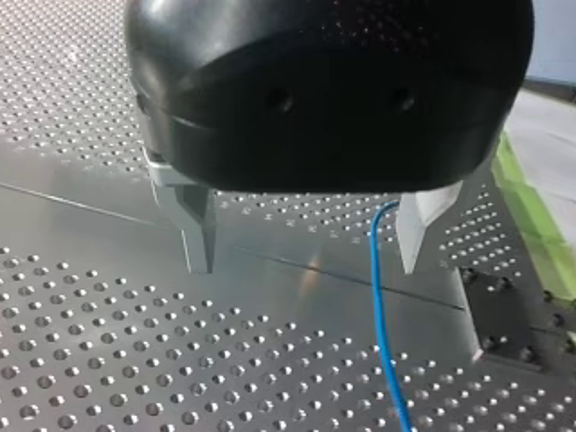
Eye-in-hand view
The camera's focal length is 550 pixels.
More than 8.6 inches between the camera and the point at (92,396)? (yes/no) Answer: Yes.
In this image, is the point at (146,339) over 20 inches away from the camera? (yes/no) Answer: No.
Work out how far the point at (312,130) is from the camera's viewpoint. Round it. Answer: Around 3 inches.
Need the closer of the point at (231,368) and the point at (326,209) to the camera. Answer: The point at (231,368).
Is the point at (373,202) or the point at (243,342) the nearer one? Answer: The point at (243,342).
